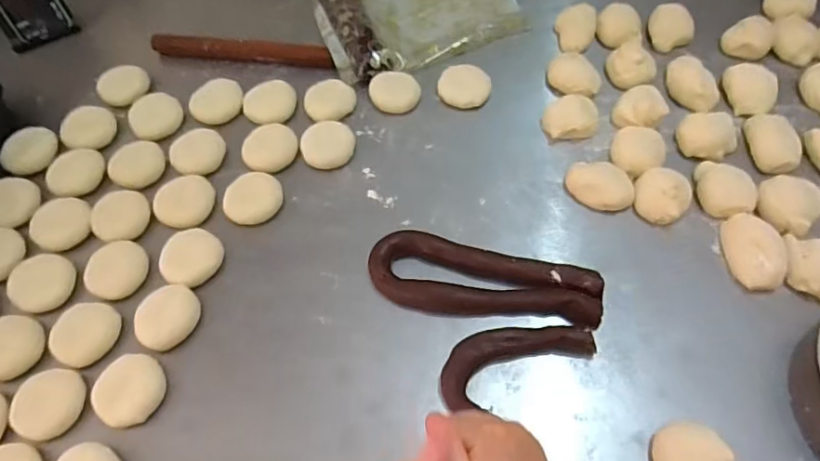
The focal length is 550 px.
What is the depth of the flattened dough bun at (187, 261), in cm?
61.6
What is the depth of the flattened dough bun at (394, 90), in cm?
73.0
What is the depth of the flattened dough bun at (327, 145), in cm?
68.9
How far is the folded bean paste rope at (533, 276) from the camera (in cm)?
58.3
